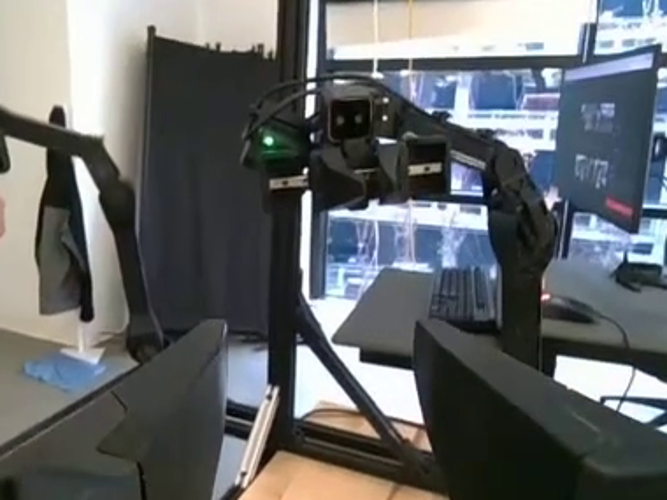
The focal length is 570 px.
What's the camera depth reading for the point at <20, 237>?
1. 512cm 2. 321cm
2
What's the camera depth reading for the point at <171, 71>?
1. 57cm 2. 336cm 3. 103cm 4. 186cm
2
What's the camera depth reading for the point at <494, 150>?
1. 62cm 2. 34cm
1
What's the camera depth reading for the point at <495, 167>?
1. 65cm 2. 129cm
1
What's the camera depth reading for the point at <162, 86>?
1. 190cm 2. 1045cm 3. 592cm 4. 336cm
4
What's the camera depth reading for the point at <202, 383>?
1. 4cm 2. 8cm
2
From where this photo was taken, how far away is the point at <155, 176>?
1. 338cm 2. 491cm
1
